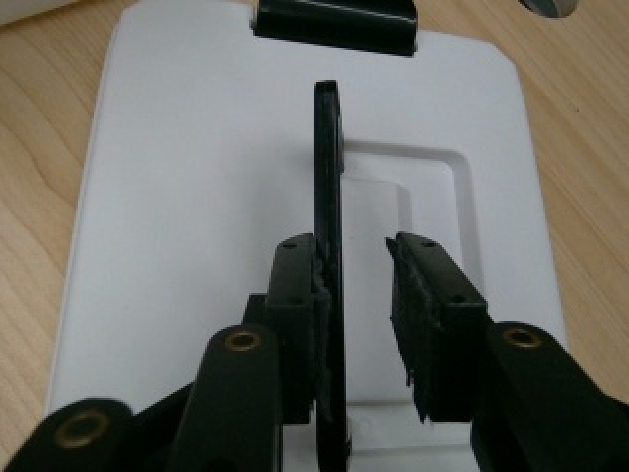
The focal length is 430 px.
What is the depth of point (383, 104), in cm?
17.9
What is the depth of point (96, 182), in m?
0.146
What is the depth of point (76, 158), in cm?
17.4
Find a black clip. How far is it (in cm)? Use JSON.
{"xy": [335, 26], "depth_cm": 17.9}
